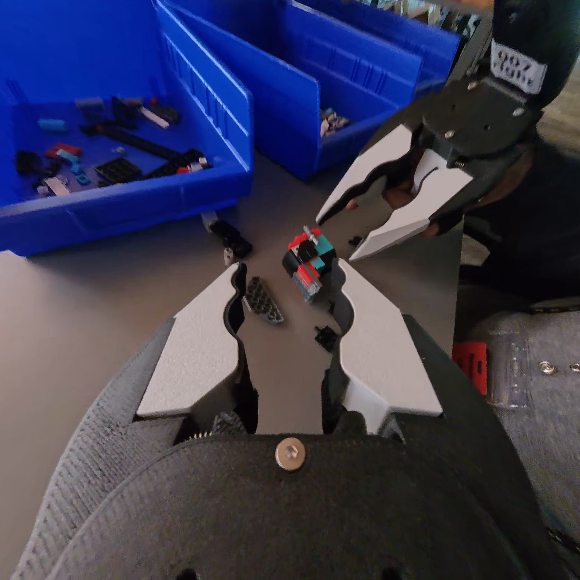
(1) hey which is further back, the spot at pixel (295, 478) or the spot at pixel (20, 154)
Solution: The spot at pixel (20, 154) is more distant.
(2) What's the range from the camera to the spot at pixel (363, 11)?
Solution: The depth is 49.0 cm.
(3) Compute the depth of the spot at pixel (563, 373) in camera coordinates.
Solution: Looks like 18.5 cm.
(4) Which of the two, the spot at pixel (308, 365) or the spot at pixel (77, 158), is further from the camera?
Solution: The spot at pixel (77, 158) is farther.
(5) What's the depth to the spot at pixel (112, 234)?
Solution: Estimated at 21.3 cm.
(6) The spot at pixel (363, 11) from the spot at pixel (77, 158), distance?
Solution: Around 60.9 cm, point to point.
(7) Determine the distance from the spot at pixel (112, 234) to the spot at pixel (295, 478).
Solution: Somewhere around 24.3 cm.
